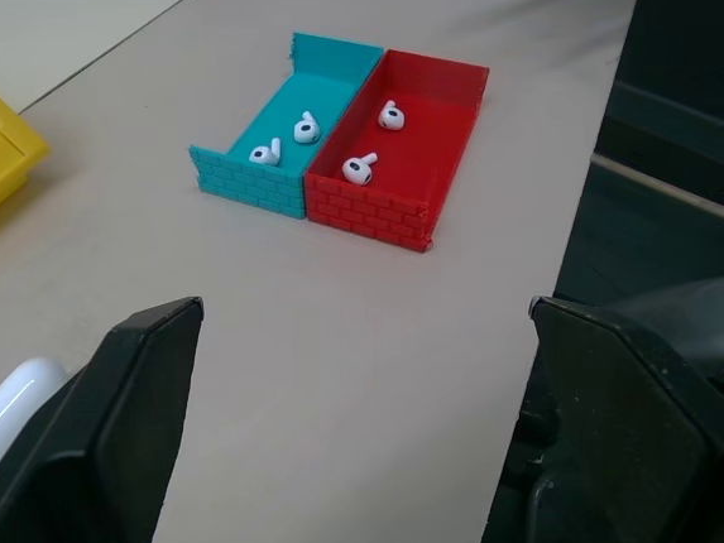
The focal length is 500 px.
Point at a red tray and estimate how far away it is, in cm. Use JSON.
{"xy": [436, 91], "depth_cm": 33.8}
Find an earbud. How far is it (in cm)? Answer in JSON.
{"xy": [358, 171], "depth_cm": 29.3}
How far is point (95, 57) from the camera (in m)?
0.41
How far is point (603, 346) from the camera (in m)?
0.08
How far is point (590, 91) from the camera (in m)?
0.35
